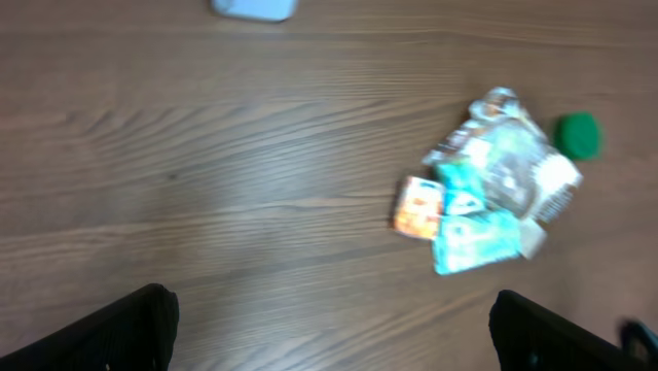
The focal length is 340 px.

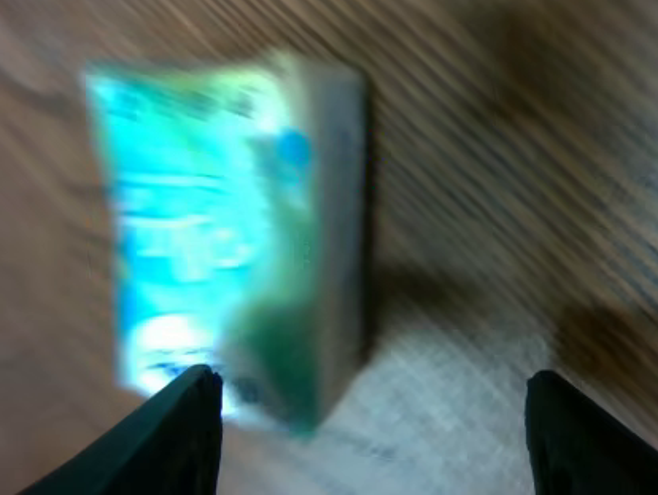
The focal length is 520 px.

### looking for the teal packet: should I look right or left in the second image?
Left.

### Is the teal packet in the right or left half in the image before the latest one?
Right.

